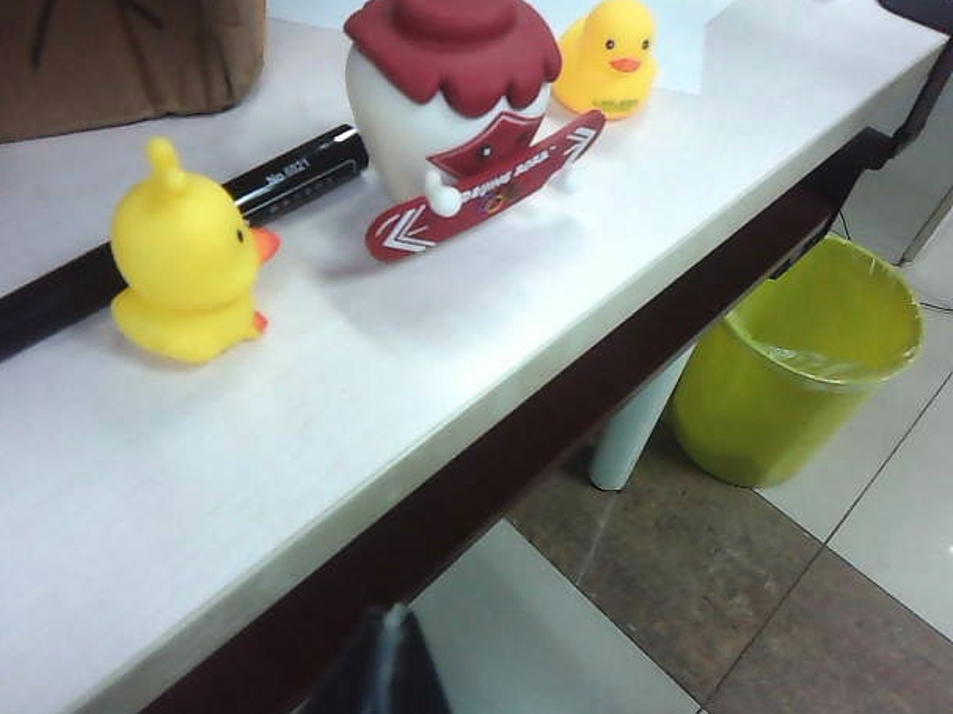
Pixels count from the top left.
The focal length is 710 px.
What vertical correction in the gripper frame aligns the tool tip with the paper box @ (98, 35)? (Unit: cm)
5.4 centimetres up

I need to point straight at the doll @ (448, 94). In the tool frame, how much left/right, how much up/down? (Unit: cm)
0.4 centimetres right, 4.5 centimetres up

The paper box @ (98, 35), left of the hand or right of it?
left

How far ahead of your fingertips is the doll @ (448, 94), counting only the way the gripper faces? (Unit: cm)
approx. 14.2 centimetres

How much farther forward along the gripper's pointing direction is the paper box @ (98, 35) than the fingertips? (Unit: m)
approx. 0.205 metres

